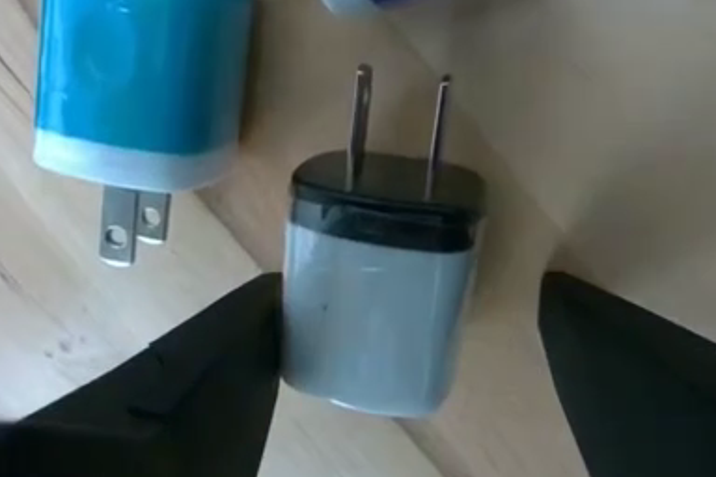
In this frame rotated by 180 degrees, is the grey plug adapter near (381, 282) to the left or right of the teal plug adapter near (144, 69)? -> Left.
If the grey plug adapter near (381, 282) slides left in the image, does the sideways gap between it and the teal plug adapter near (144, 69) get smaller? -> Yes.
